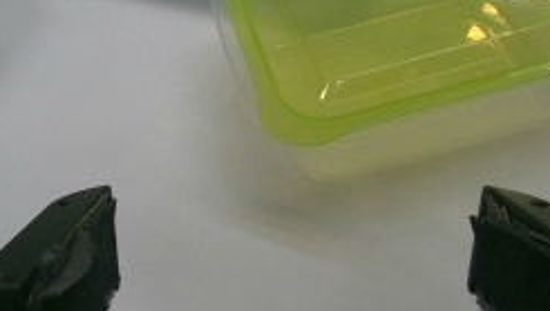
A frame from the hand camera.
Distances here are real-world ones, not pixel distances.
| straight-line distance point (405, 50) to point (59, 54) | 7.2 in |
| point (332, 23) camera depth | 9.9 in |
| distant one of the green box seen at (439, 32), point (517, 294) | The green box seen at (439, 32) |
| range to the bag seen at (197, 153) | No bag visible |
